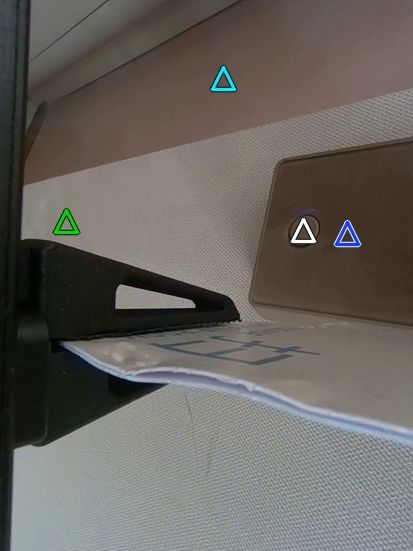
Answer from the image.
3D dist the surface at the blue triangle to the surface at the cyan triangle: 40.4 centimetres
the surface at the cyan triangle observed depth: 47.6 centimetres
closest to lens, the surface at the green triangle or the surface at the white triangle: the surface at the white triangle
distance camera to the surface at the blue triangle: 14.9 centimetres
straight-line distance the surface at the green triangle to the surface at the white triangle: 25.3 centimetres
